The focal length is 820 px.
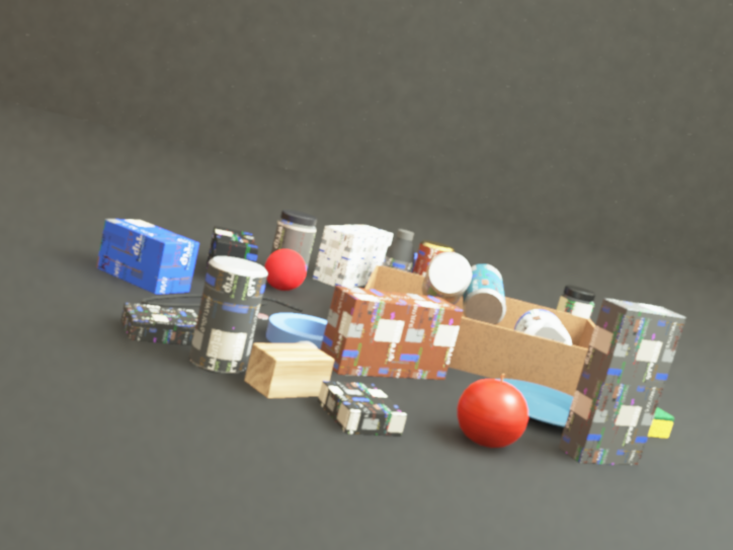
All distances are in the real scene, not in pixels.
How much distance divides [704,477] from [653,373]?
158mm

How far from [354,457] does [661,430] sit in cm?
50.2

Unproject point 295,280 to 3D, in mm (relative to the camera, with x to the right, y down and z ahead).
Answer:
(-119, 8, 1370)

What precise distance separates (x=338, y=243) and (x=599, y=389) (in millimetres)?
713

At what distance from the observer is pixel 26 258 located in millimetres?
1205

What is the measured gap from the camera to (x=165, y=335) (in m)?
0.98

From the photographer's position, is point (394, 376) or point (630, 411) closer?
point (630, 411)

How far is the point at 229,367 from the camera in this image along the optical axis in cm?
92.4

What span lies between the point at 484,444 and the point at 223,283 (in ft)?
1.09

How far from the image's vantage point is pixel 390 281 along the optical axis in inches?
56.21

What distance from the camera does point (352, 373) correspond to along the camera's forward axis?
1.03 m

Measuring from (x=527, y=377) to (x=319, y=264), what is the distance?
0.52 metres

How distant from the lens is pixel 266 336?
1.11 metres

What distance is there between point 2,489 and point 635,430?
672 mm

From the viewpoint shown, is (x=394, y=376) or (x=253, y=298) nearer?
(x=253, y=298)

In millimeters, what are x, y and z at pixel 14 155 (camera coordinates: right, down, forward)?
(-917, -311, 2165)

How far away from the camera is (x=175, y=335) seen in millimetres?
987

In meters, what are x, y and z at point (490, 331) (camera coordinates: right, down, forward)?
(0.177, 0.081, 1.169)

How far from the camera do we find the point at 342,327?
1028 millimetres

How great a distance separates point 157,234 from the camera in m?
1.21
